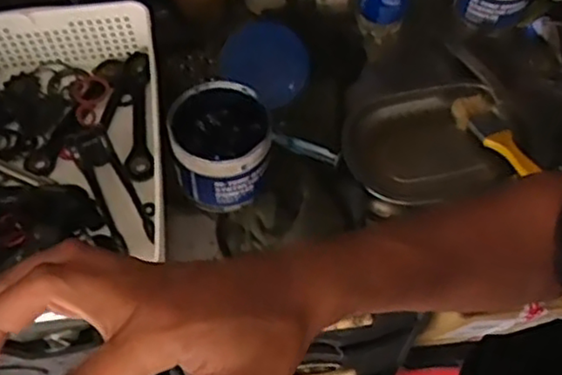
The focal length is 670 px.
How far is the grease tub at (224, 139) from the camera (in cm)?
68.7
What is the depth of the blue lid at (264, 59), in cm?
79.1
